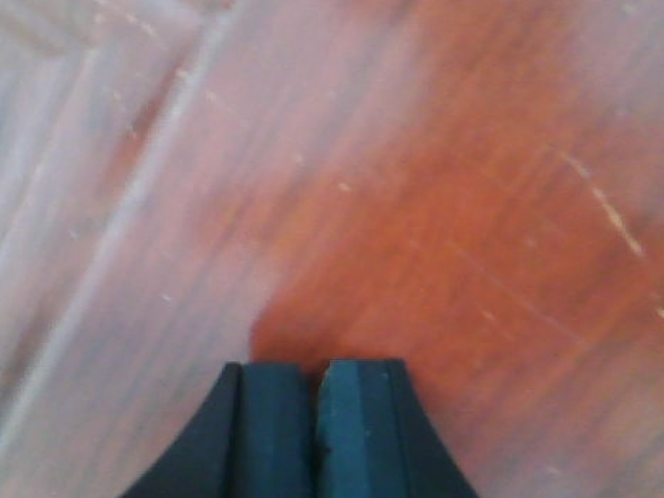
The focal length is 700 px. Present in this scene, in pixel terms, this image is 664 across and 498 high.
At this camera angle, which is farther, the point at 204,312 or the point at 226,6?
the point at 204,312

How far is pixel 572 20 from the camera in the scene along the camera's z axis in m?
0.098

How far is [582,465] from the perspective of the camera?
12.0 centimetres

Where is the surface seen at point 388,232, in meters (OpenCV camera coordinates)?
(0.009, -0.003, 0.114)

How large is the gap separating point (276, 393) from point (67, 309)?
0.047 m

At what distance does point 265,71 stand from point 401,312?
0.045 meters

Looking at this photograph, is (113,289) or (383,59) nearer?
(383,59)

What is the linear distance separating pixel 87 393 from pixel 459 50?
92mm

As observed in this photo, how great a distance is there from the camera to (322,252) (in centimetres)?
11.7

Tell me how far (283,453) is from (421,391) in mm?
32

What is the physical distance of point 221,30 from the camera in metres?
0.105

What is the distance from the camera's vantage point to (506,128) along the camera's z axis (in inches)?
4.25

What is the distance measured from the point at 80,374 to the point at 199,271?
0.115 feet

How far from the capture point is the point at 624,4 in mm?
96

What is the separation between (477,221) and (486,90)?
0.067 feet

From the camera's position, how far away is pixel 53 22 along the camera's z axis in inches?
4.22

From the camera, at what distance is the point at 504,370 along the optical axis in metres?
0.119

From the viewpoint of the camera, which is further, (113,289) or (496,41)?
(113,289)

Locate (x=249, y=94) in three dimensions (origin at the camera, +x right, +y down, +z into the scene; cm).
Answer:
(-1.3, -2.4, 10.7)

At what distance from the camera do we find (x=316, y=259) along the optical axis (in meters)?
0.118

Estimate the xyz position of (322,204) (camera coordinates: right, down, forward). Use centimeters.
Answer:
(-0.2, -0.7, 11.4)
